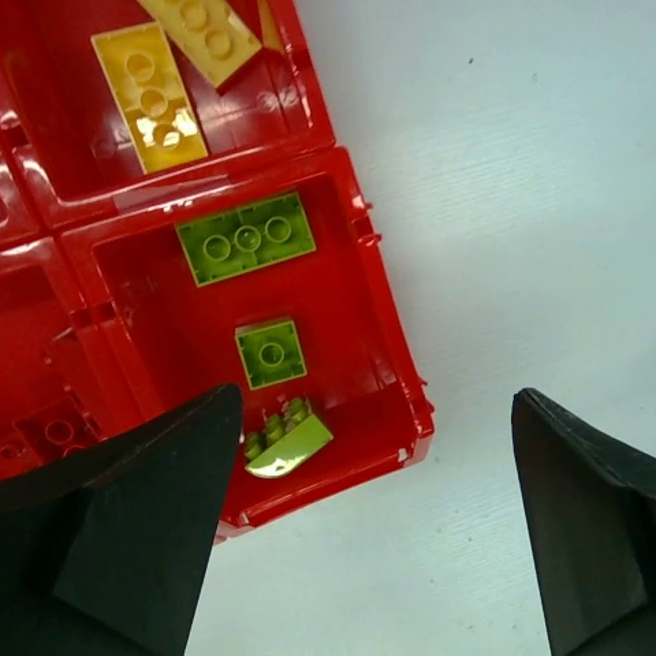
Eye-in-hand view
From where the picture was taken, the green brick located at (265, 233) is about 27.4 centimeters away.
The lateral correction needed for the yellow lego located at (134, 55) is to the left.
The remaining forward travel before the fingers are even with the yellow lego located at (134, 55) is 17.1 centimeters.
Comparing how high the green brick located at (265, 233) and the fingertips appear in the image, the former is higher.
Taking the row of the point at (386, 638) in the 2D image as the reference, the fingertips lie above it.
